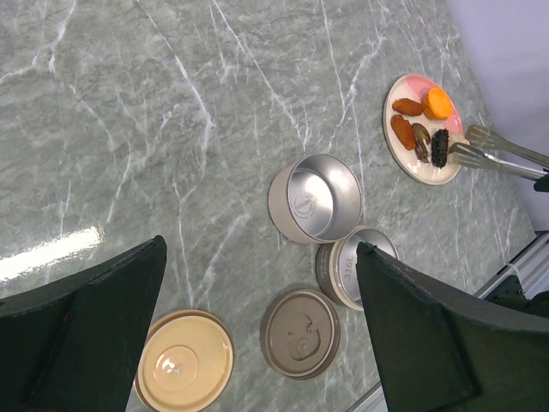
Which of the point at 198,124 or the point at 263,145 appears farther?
the point at 263,145

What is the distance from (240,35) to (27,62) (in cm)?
26.5

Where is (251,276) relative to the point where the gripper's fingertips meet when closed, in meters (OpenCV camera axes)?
(-0.022, 0.071, 0.287)

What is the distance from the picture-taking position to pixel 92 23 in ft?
1.284

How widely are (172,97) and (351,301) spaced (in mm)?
348

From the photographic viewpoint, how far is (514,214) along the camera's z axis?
0.726 meters

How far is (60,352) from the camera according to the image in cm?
7.8

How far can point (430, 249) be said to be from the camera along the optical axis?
591mm

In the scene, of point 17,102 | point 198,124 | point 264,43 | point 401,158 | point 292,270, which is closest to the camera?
point 17,102

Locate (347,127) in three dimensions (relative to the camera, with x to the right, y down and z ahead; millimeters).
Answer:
(121, -131, 545)

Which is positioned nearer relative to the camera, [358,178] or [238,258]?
[238,258]

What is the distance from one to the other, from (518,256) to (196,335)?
0.702 meters

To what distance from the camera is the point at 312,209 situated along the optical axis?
0.482 metres

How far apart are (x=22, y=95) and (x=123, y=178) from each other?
0.426 ft

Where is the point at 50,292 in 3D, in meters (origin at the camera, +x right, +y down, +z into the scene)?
(-0.058, 0.022, 0.087)

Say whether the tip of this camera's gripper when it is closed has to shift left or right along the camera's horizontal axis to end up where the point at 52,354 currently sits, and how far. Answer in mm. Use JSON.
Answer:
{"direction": "left", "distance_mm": 44}

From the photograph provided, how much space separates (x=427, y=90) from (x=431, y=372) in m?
0.667

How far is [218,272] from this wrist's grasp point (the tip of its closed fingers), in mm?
282

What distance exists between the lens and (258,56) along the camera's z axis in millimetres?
489

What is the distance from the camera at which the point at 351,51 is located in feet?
1.880

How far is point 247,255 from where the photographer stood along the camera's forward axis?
0.437 meters

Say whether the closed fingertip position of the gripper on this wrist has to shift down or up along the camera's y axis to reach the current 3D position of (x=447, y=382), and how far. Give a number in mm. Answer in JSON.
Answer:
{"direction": "down", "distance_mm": 20}

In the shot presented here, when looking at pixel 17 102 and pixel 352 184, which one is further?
pixel 352 184

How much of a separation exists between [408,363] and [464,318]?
3.2cm

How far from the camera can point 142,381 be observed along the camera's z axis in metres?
0.351

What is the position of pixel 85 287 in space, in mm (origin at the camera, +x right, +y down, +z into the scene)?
(-51, 21, 91)

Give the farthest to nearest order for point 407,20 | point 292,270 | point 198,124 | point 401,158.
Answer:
point 407,20, point 401,158, point 292,270, point 198,124
